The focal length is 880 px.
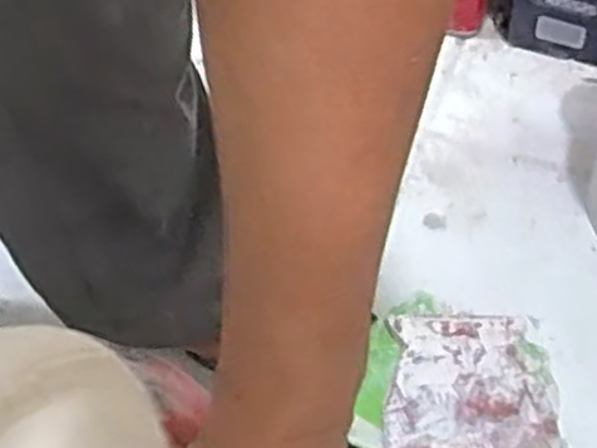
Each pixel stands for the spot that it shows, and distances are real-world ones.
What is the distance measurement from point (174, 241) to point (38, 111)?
126 millimetres

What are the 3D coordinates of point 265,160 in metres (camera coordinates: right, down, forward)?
(-0.009, -0.018, 0.251)

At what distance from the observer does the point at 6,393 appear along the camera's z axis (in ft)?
1.366

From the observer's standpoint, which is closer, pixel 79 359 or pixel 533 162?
pixel 79 359

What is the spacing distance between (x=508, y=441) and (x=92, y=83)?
34.9 cm

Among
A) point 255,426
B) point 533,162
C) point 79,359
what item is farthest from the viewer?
point 533,162

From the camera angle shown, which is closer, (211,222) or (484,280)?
(211,222)

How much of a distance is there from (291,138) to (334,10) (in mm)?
38

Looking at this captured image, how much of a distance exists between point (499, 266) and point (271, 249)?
0.461 meters

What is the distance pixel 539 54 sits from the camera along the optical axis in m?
0.828

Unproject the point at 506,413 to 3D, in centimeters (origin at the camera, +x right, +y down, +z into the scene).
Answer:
(14.4, 13.2, 59.9)

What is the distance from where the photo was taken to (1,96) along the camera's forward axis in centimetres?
48.7

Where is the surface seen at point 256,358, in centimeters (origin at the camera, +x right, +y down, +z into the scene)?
(-1.2, 4.1, 27.3)

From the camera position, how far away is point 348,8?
225 millimetres

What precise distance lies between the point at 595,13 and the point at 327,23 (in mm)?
600

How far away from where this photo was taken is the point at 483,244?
0.706 meters

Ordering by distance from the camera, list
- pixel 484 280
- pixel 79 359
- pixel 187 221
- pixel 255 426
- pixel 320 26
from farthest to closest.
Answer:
pixel 484 280 → pixel 187 221 → pixel 79 359 → pixel 255 426 → pixel 320 26

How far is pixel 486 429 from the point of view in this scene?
23.20 inches

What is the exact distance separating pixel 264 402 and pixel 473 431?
0.352 metres

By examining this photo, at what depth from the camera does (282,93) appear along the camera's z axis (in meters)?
0.240

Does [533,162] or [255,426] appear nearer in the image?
[255,426]

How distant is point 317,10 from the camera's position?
0.226 metres

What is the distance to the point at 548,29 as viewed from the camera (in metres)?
0.803
